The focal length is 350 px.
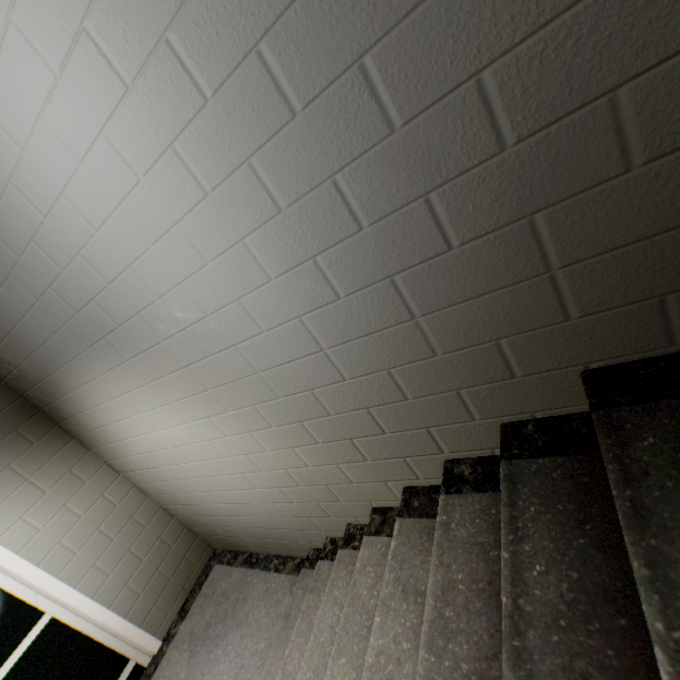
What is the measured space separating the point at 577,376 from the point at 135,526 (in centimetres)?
362

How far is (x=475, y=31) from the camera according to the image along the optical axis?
2.30ft

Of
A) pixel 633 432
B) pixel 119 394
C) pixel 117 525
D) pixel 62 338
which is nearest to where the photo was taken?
pixel 633 432

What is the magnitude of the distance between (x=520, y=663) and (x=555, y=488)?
17.2 inches

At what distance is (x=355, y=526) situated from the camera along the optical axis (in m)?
2.17

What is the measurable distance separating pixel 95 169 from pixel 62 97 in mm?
205

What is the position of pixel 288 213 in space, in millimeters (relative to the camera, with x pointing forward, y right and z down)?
(1074, -157, -388)

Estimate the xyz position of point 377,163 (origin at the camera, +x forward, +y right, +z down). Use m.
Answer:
(0.91, 0.10, -0.46)

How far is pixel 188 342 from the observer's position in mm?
1638

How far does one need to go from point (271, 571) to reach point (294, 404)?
2.13 meters

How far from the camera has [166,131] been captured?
105 cm

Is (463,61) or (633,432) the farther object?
(633,432)

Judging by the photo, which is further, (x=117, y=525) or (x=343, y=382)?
(x=117, y=525)

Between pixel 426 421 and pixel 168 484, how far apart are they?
246 cm

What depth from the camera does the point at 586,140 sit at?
741 mm

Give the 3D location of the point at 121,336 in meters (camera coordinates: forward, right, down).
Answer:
(1.80, -1.12, -0.02)

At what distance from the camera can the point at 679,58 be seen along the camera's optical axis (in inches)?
24.9

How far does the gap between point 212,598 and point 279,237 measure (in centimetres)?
339

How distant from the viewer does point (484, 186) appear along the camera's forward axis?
0.86 m

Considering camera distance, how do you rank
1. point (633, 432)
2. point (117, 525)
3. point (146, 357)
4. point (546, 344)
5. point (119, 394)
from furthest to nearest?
point (117, 525)
point (119, 394)
point (146, 357)
point (546, 344)
point (633, 432)

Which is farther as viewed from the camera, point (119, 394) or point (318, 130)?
point (119, 394)

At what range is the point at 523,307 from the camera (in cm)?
100

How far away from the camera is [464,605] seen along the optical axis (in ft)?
3.47
